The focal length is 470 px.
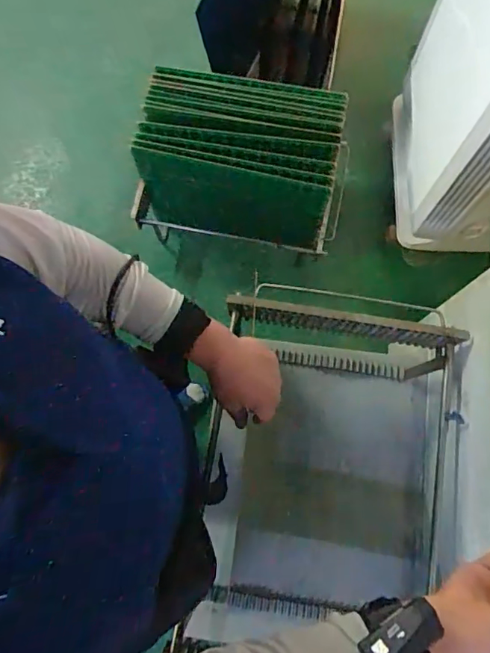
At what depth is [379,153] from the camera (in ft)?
5.525

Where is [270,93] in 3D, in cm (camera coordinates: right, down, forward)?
(7.2, -65.3, 131.4)

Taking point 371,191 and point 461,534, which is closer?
point 461,534

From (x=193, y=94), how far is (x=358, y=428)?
1007 millimetres

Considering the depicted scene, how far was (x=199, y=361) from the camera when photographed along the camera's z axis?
0.543m

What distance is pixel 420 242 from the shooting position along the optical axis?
5.088 ft

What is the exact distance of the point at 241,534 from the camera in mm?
986

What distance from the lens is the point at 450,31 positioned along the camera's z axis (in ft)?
4.737

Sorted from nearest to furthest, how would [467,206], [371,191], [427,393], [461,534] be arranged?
[461,534]
[427,393]
[467,206]
[371,191]

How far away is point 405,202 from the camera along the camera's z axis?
1554 millimetres

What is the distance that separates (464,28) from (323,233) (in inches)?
29.67

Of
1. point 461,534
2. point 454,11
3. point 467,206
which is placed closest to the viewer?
point 461,534

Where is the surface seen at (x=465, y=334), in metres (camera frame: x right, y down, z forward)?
(0.386, 0.014, 0.820)

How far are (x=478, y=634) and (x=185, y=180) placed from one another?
4.038ft

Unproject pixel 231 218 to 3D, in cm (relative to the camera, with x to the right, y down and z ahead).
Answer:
(-4.1, -33.9, 147.2)

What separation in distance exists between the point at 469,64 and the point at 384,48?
329mm

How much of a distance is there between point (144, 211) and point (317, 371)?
79.3cm

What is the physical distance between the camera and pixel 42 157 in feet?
6.102

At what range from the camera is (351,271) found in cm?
172.6

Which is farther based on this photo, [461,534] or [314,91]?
[314,91]

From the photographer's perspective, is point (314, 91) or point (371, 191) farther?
point (371, 191)

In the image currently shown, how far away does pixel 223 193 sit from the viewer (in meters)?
1.389

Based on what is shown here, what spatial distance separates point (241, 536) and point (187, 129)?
1.051 m
